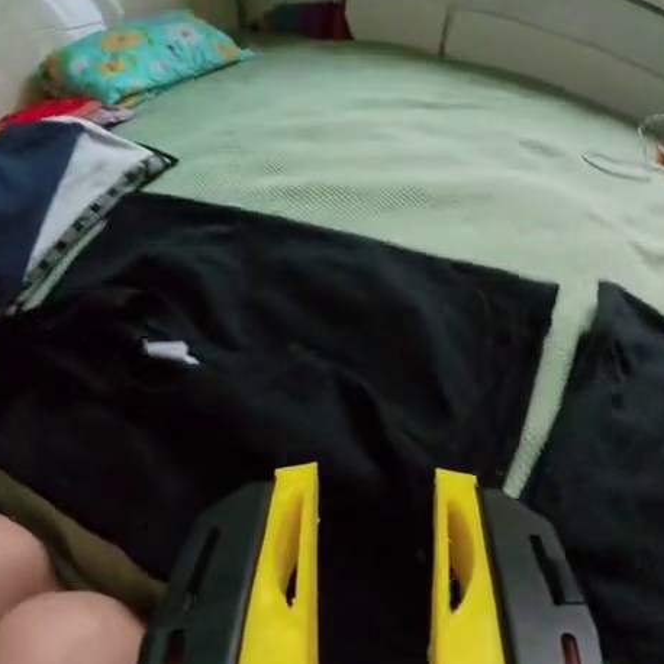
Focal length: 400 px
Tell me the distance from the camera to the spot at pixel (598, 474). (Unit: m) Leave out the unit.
0.213
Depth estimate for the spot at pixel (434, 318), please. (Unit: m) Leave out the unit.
0.323
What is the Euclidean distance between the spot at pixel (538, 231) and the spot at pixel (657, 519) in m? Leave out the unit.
0.349
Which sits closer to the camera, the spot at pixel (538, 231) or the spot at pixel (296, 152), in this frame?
spot at pixel (538, 231)
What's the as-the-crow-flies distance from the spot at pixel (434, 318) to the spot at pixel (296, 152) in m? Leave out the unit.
0.383
